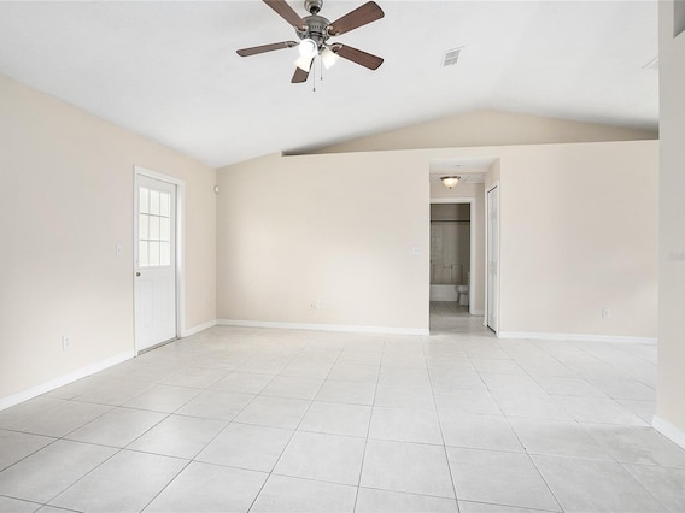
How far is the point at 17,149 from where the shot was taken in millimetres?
2589

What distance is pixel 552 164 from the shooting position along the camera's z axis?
4.89 m

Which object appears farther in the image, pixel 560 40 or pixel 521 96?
pixel 521 96

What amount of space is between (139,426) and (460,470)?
2.06 meters

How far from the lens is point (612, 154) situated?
15.7 feet

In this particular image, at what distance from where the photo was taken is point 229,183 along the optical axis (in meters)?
5.50

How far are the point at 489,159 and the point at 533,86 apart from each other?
105 cm

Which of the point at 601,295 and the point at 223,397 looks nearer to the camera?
the point at 223,397

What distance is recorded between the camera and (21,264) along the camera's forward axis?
261cm

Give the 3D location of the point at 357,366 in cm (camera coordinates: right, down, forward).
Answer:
(15, 117, 369)

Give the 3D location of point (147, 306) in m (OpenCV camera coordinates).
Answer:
(-2.40, 0.61, 4.15)

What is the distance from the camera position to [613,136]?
17.3ft

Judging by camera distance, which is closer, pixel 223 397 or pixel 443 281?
pixel 223 397

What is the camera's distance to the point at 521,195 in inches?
195

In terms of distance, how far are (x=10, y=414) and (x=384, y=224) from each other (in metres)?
4.41

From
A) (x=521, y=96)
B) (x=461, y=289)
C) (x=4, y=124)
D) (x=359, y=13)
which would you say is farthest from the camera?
(x=461, y=289)

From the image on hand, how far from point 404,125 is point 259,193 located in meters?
2.48

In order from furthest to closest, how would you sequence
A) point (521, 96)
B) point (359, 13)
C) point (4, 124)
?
point (521, 96) → point (4, 124) → point (359, 13)

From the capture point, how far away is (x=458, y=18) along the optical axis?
9.79 feet

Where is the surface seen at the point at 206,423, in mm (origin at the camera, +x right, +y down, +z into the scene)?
(-951, 1166, 2380)

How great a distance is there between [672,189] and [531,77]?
257cm

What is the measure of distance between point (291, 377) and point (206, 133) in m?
3.03

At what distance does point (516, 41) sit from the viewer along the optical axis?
139 inches
